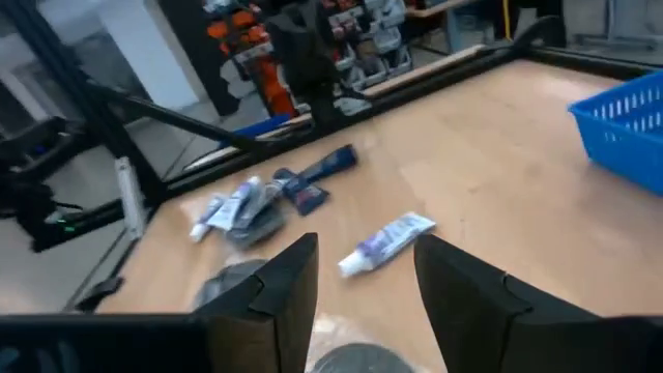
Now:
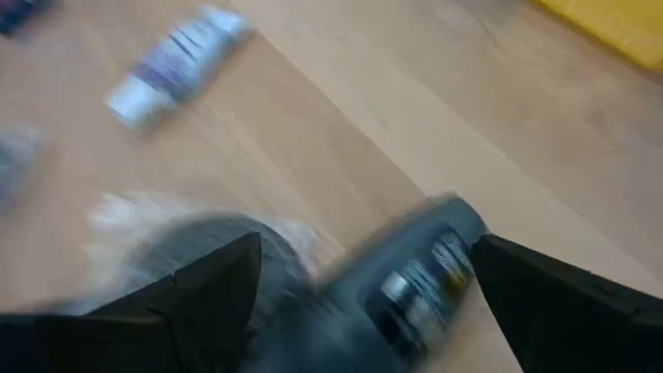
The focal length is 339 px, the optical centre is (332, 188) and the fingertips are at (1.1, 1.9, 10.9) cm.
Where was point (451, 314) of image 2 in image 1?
out of view
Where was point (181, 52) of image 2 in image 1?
[386, 237]
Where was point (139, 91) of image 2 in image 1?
[356, 258]
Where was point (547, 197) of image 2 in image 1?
out of view
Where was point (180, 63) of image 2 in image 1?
[383, 244]
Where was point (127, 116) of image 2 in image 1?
[345, 271]
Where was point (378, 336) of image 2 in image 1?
out of view
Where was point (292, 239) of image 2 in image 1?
out of view
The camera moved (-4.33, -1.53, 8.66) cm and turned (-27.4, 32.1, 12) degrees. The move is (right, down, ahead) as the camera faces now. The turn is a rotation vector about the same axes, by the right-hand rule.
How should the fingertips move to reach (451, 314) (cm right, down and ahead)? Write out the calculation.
Match in image 1: out of view, so can't triangulate
Estimated depth ~ 12.4 cm
Right of the camera = (x - centre x) * depth / focal length = (451 - 332) * 12.4 / 339 = 4.4 cm
Down from the camera = (y - centre y) * depth / focal length = (314 - 188) * 12.4 / 339 = 4.6 cm
Offset = (right, down, depth) - fingertips = (4.4, 4.6, 12.4) - (1.1, 1.9, 10.9) = (3.3, 2.7, 1.5) cm
Between the fingers? no
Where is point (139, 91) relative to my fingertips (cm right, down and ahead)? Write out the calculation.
Match in image 1: (356, 258)
Lens distortion: small
Without the rotation = (356, 258) rotated by (27.4, -32.1, -12) degrees = (145, 103)
Disparity in y = 103 - 91 = 12 px
Pixels from centre = 103 - 188 = -85 px
Depth = (focal length * move down - pixels from centre * move ahead) / disparity = (339 * (-1.53) - (-85) * 8.66) / 12 = (-518.67 - (-736.1)) / 12 = 217.43 / 12 = 18.1 cm
Right of the camera ~ -10.5 cm
Down from the camera ~ -5.3 cm
Offset = (right, down, depth) - fingertips = (-10.5, -5.3, 18.1) - (1.1, 1.9, 10.9) = (-11.6, -7.2, 7.2) cm
Between the fingers? no
